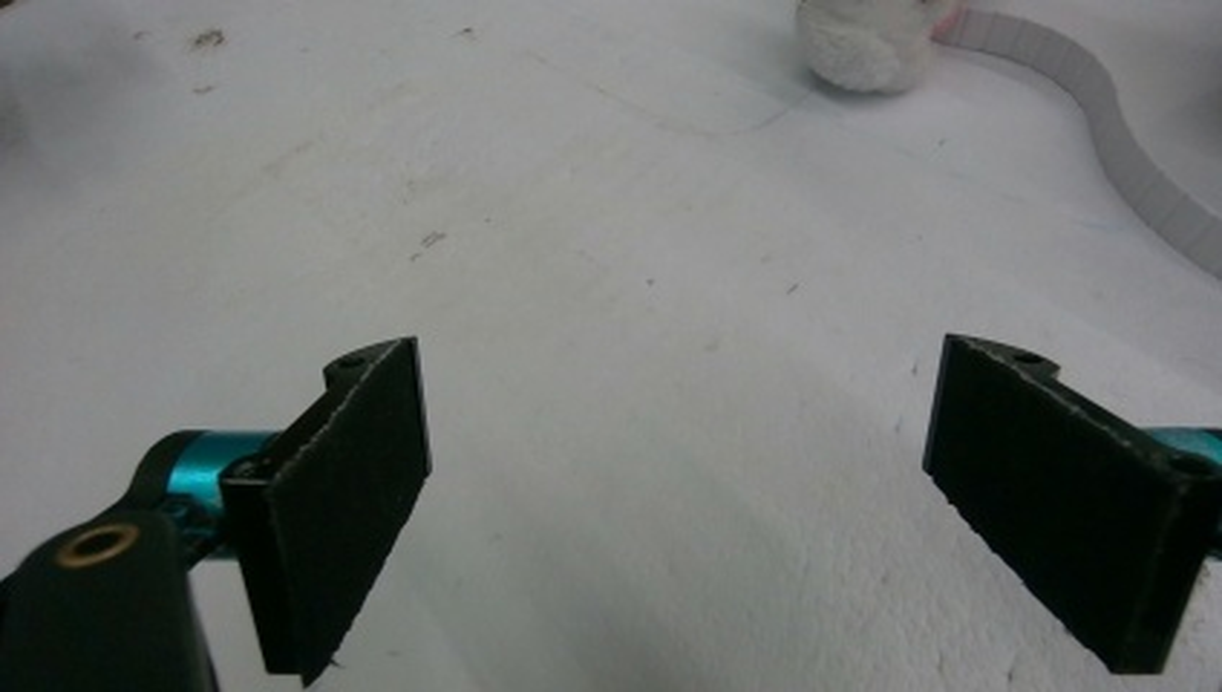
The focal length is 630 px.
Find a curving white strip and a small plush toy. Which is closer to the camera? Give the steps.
Curving white strip: pixel (998, 36), depth ≈ 24.3 cm
Small plush toy: pixel (868, 47), depth ≈ 21.7 cm
Depths: 21.7 < 24.3
Answer: small plush toy
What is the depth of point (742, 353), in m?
0.182
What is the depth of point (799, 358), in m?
0.178
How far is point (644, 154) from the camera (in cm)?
23.7
